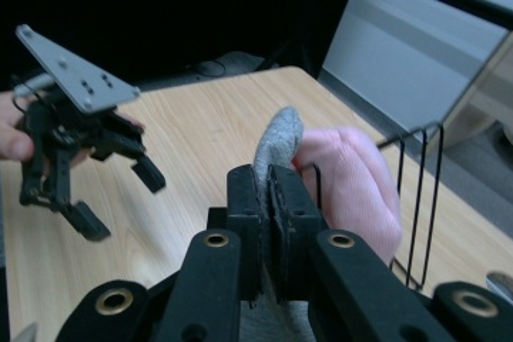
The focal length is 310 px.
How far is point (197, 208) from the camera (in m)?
0.41
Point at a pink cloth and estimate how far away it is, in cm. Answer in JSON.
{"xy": [359, 195], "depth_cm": 22.4}
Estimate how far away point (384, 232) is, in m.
0.23
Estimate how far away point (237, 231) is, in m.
0.08
